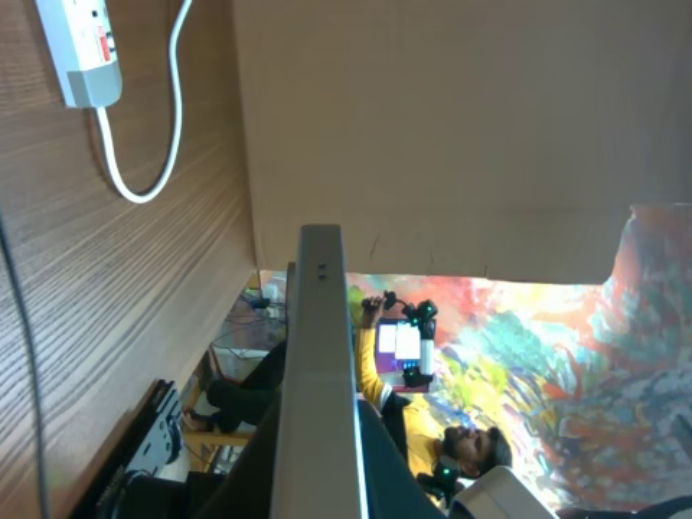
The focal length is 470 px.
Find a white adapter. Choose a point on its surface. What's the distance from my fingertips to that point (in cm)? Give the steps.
Where the fingertips would meet: pixel (315, 426), depth ≈ 9.5 cm
White adapter: pixel (77, 22), depth ≈ 36.1 cm
Forward = object depth − fingertip depth = 36.1 − 9.5 = 26.6 cm
Right of the fingertips ≈ -18.8 cm
Down from the fingertips ≈ -22.0 cm
Straight-line distance = √(forward² + right² + down²) = √(26.6² + (-18.8)² + (-22.0)²) = 39.3 cm
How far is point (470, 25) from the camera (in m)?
0.67
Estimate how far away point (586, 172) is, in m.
0.74
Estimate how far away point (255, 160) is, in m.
0.83
